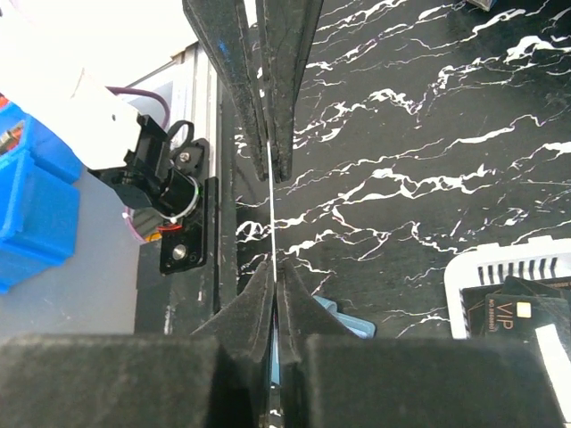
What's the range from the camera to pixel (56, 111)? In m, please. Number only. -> 0.343
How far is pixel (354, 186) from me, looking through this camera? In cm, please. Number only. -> 42.5
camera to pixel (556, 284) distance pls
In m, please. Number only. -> 0.295
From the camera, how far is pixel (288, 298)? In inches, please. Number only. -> 4.0
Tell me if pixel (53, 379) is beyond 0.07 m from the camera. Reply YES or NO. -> NO.
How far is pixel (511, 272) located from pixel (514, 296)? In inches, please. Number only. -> 0.7
